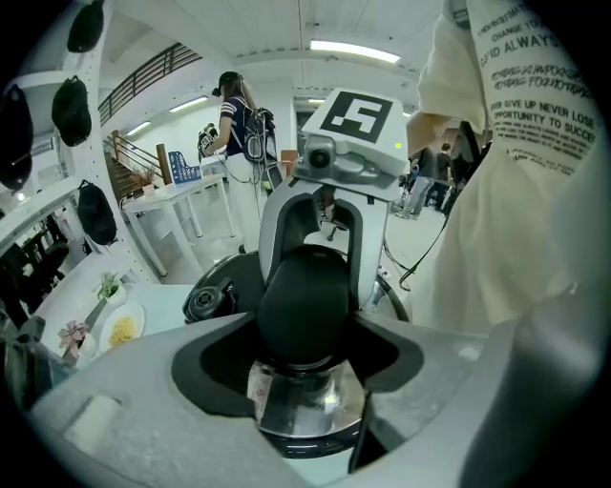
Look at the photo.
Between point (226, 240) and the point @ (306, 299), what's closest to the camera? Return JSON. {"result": "point @ (306, 299)"}
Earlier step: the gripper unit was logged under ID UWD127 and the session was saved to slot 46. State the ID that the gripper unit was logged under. The gripper unit was logged under ID UWD127.
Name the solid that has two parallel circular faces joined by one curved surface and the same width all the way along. A cylinder
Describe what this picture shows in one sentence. A fisheye view from a gripper shows a grey and black device with a black-and-white square marker on it, in a bright white room with people, tables and black caps hanging on the left.
